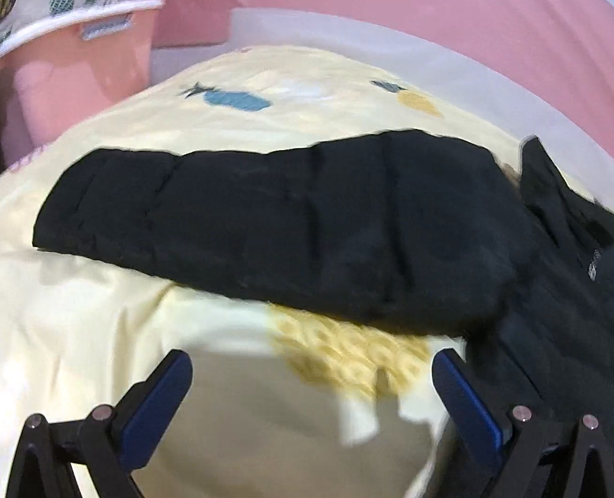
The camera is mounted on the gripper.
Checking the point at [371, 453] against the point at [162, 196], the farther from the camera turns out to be the point at [162, 196].
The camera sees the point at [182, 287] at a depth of 6.7 inches.
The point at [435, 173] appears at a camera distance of 7.6 inches.
